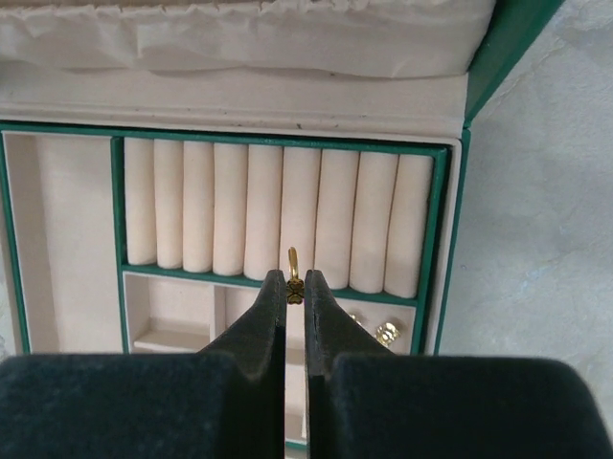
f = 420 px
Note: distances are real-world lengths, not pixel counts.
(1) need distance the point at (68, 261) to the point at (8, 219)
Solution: ~37 millimeters
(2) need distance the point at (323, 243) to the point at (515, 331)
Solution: ~130 millimeters
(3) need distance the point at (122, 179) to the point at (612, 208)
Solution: ~243 millimeters
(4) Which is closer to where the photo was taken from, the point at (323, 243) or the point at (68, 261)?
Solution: Going with the point at (323, 243).
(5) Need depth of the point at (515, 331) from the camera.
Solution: About 233 millimeters from the camera.
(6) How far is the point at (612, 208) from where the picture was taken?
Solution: The point at (612, 208) sits about 210 millimeters away.
